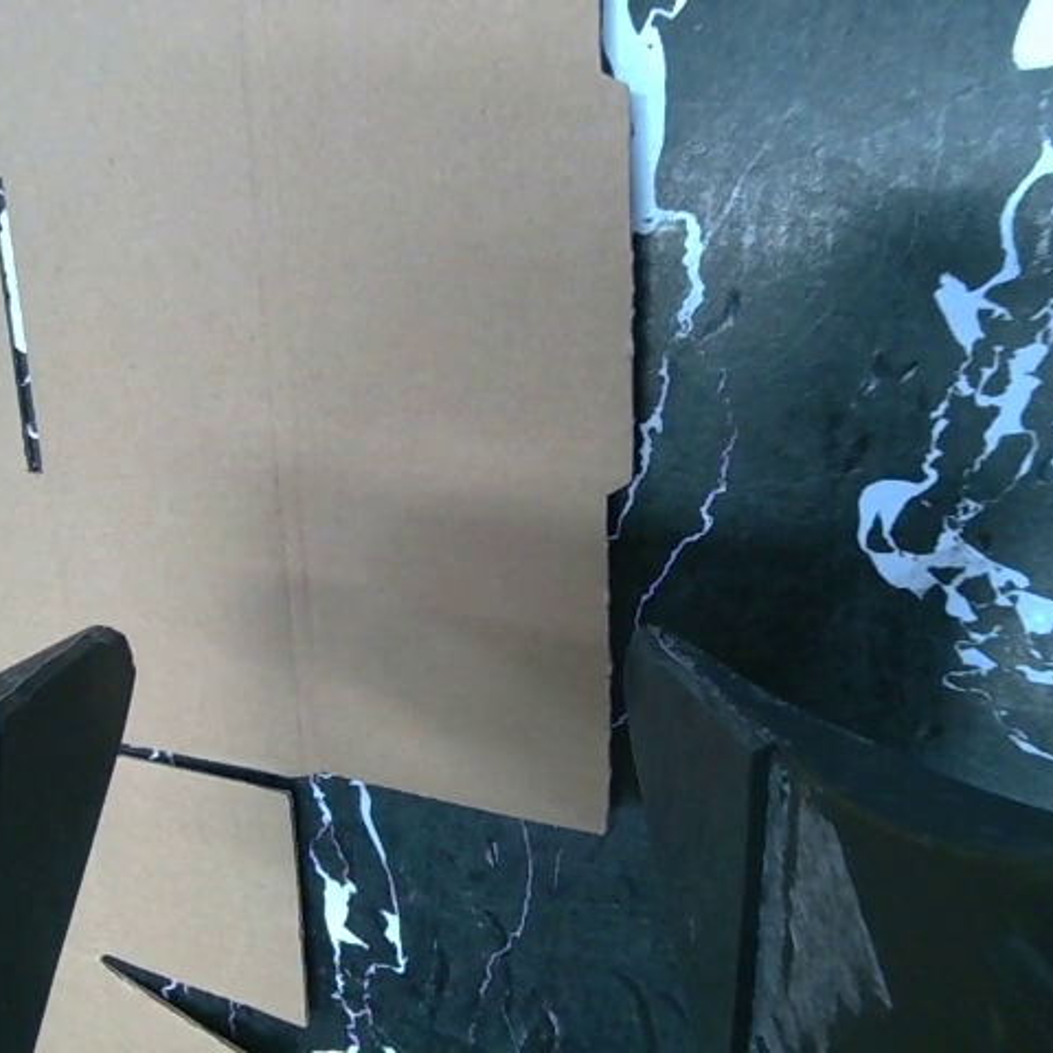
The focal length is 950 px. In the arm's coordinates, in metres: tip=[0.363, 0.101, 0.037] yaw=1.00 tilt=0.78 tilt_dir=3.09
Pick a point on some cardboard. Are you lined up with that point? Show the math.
Cardboard: pixel (312, 176)
Where the gripper would land if it went straight down: (432, 610)
Gap right in the image ≈ -0.020 m
Gap up in the image ≈ 0.074 m
Image right, in the arm's axes = (cos(yaw), sin(yaw)) = (cos(1.00), sin(1.00)) = (0.540, 0.841)
Image up, in the arm's axes = (-sin(yaw), cos(yaw)) = (-0.841, 0.540)
Move = gap right · image right + gap up · image up = -0.020 · (0.540, 0.841) + 0.074 · (-0.841, 0.540) = (-0.073, 0.023) m
Goal = tip + move = (0.363, 0.101) + (-0.073, 0.023) = (0.290, 0.124) m
Distance to move = √((-0.073)² + 0.023²) = 0.077 m
Lined up (within 0.02 m)? 0.077 ≥ 0.02, so no
